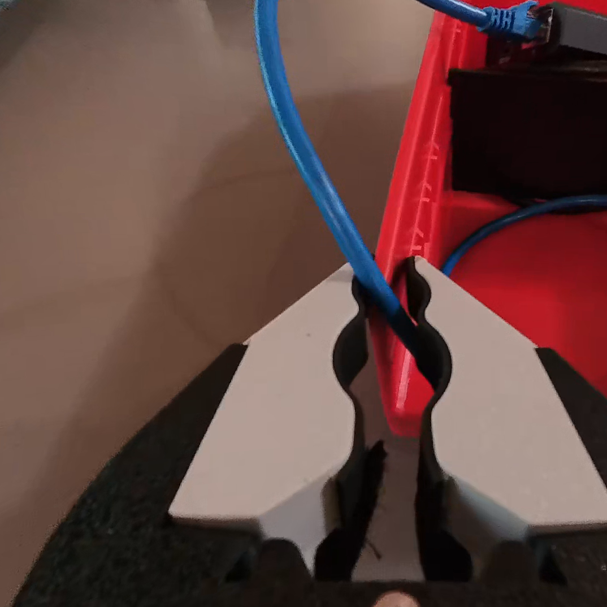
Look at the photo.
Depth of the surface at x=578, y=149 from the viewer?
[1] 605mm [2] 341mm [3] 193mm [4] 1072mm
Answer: [3] 193mm
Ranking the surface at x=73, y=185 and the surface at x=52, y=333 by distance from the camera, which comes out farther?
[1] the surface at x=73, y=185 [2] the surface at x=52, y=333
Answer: [1] the surface at x=73, y=185
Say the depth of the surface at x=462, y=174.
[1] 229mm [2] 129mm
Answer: [1] 229mm
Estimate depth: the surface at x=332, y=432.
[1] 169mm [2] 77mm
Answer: [2] 77mm
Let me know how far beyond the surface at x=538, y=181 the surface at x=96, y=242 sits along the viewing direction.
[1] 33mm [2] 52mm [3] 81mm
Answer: [3] 81mm
